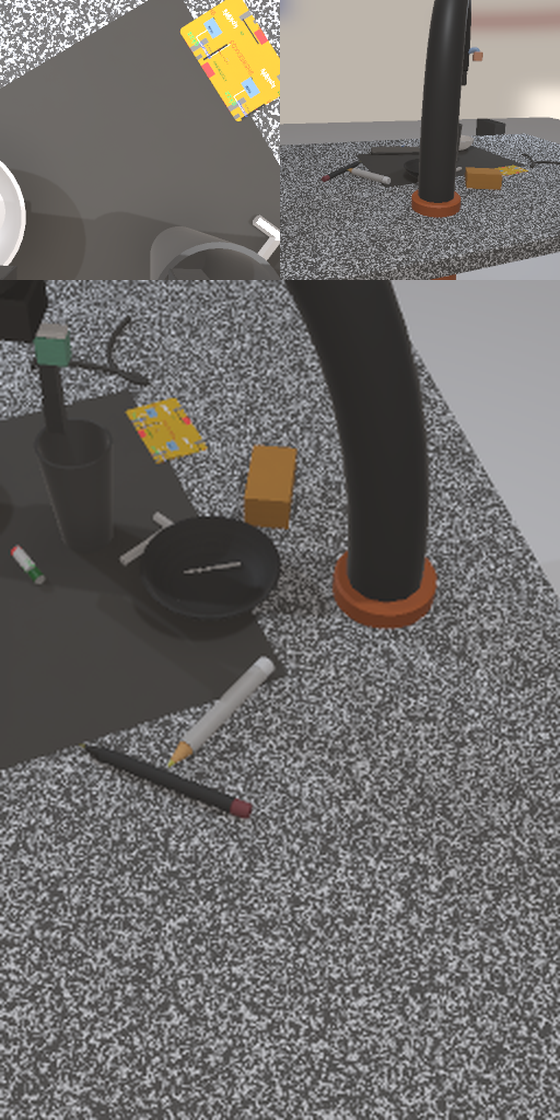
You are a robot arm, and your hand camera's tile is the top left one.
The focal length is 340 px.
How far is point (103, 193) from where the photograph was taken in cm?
26.7

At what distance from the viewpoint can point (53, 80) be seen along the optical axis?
0.897 feet

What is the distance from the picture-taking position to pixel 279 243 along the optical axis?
26.4cm

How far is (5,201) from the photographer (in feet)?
0.841

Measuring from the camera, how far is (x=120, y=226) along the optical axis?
26.6 cm

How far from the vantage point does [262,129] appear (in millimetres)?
281

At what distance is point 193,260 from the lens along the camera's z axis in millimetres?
263

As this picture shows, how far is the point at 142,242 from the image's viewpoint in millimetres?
266

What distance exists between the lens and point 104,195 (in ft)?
0.877
